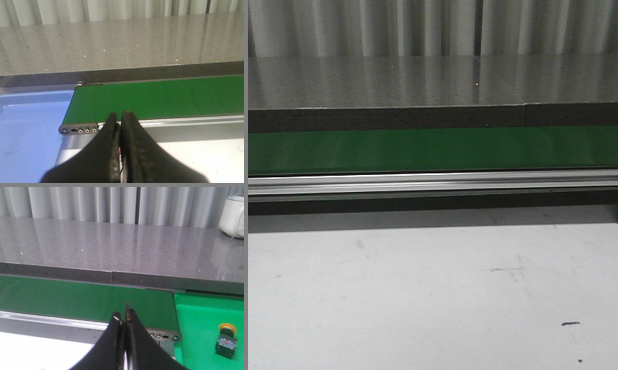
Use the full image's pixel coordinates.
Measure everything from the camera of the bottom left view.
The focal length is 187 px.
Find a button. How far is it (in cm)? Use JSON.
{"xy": [226, 340], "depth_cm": 42.2}
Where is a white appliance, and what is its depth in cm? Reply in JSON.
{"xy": [233, 217], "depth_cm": 85.9}
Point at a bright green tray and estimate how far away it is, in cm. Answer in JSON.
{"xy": [198, 332], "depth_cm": 48.7}
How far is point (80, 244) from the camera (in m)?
0.785
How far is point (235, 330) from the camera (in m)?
0.451
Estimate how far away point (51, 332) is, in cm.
47.6
